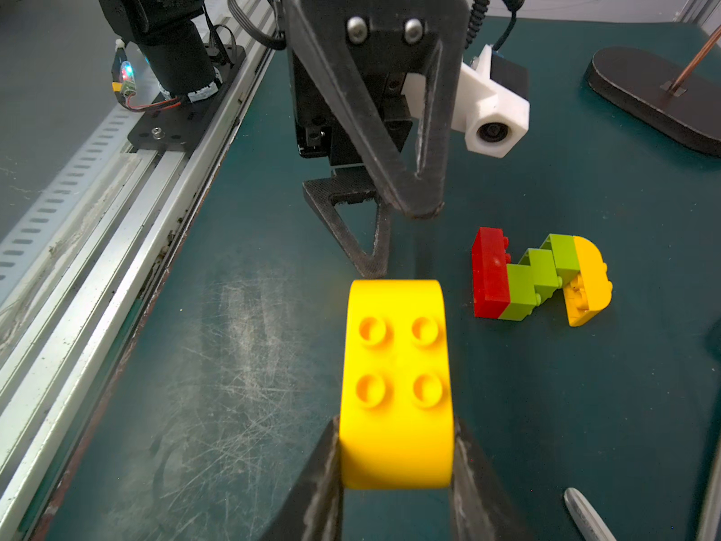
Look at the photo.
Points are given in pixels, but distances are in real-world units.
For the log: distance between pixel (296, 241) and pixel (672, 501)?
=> My estimate is 33.1 cm.
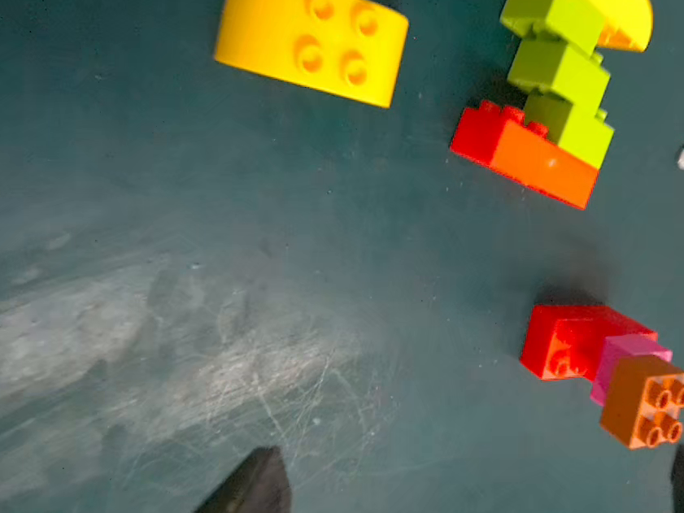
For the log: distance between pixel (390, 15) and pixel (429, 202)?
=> My estimate is 8.2 cm.
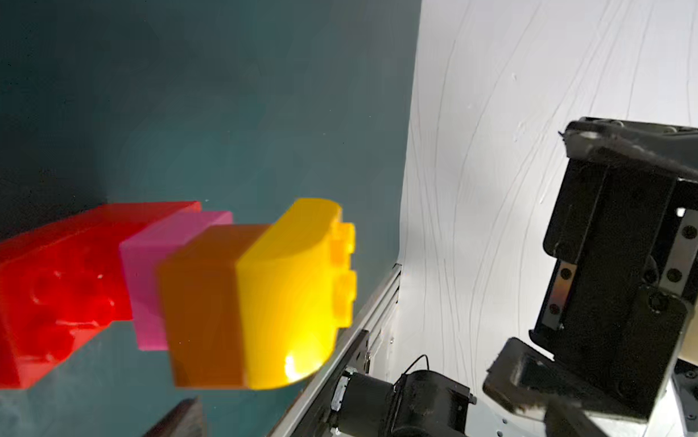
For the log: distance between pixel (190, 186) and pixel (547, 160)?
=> My estimate is 56.2 cm.
